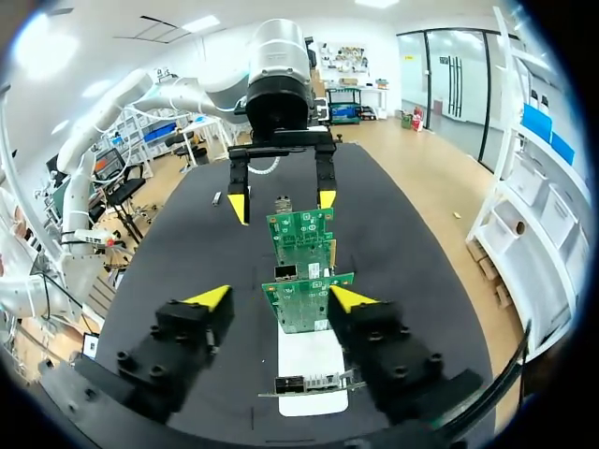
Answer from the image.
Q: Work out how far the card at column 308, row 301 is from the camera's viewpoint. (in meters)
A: 0.16 metres
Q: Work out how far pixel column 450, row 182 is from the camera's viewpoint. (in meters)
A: 1.59 metres
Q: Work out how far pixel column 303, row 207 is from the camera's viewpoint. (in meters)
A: 0.43 metres
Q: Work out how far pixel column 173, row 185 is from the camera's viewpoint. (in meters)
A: 2.44 metres
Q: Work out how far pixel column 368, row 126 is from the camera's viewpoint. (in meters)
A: 3.18 metres
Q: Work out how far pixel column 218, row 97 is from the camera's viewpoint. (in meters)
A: 0.30 metres
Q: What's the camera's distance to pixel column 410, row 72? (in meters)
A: 2.74 metres
